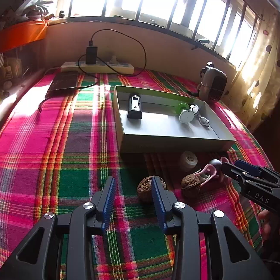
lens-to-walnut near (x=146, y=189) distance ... 5.1 in
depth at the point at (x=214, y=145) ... 8.7 in
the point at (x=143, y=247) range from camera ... 4.1 in
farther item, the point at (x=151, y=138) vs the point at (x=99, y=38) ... the point at (x=99, y=38)
